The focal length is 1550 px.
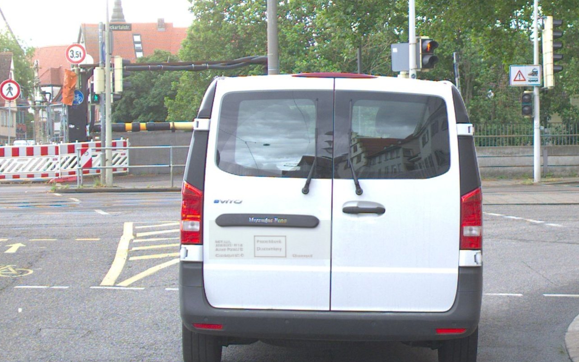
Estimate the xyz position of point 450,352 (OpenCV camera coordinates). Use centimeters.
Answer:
(99, 105, 952)

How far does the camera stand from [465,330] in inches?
343

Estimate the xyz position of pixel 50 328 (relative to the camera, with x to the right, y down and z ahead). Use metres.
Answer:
(-1.79, 1.10, 11.72)

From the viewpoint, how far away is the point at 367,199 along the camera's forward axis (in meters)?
8.78

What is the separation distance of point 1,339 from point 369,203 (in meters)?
3.58

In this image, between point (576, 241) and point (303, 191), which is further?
point (576, 241)

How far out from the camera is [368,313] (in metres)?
8.81

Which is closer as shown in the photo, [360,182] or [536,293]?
[360,182]

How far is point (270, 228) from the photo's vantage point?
880 cm

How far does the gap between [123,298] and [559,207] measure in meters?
13.8

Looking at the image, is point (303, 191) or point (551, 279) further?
point (551, 279)

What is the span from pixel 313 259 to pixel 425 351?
0.88 meters

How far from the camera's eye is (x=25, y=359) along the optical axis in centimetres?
1035

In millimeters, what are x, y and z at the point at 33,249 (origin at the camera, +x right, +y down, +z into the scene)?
(-3032, 811, 18475)

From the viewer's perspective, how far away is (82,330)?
458 inches

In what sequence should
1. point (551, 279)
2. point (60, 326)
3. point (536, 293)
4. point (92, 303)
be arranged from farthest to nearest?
point (551, 279) → point (536, 293) → point (92, 303) → point (60, 326)

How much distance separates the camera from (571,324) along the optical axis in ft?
41.1

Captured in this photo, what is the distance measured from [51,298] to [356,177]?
5.57 metres

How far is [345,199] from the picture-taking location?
8.77m

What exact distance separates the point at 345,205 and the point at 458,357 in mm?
1149

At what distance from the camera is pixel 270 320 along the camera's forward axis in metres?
8.75

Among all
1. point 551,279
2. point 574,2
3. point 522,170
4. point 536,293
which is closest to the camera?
point 536,293

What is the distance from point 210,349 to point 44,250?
9.64 metres
